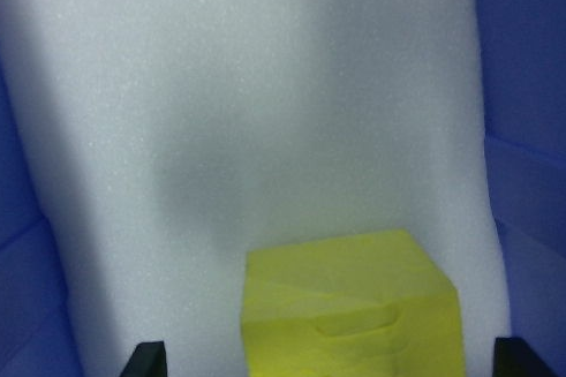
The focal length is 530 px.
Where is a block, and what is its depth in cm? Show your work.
Position in the image: (351, 344)
Edge pixels: (245, 350), (461, 330)
Apparent span = sqrt((461 - 245)**2 + (350 - 330)**2) = 217 px
Physical span ~ 6.3 cm
Distance from the camera = focal length * physical span / apparent span = 530 * 6.3 / 217 = 15.4 cm
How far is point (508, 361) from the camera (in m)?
0.13
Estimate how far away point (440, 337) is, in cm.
15.5
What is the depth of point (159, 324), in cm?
22.4
